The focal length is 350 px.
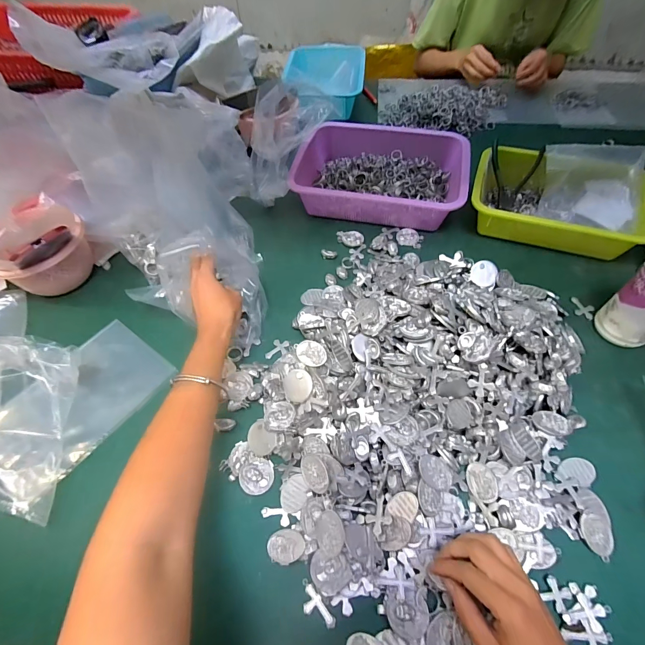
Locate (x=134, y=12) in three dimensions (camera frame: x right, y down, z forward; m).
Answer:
(-0.461, -0.758, 0.866)

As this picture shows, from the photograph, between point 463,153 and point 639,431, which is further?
point 463,153

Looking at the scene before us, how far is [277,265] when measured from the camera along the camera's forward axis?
612 millimetres

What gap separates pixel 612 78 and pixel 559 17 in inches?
41.88

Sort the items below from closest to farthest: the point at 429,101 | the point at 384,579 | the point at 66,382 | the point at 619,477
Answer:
1. the point at 384,579
2. the point at 619,477
3. the point at 66,382
4. the point at 429,101

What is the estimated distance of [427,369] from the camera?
423mm

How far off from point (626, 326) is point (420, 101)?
2.122 ft

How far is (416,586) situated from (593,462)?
252 mm

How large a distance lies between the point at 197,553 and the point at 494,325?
0.422 m

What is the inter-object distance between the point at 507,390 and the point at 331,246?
36.1 centimetres

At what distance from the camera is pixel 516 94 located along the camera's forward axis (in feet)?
2.877

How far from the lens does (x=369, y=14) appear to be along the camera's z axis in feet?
5.141

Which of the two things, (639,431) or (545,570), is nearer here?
(545,570)

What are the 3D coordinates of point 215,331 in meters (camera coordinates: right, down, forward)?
(-0.119, 0.010, 0.392)

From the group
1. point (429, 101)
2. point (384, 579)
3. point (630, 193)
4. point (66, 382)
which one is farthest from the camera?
point (429, 101)

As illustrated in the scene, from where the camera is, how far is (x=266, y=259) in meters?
0.623

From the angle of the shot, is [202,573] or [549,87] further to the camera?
[549,87]

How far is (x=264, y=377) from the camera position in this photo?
1.562 ft

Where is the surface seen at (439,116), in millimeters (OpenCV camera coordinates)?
(269, -471, 811)

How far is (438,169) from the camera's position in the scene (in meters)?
0.694

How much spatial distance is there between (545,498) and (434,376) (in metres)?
0.168

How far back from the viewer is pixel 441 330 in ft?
1.461

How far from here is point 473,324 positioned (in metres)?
0.440
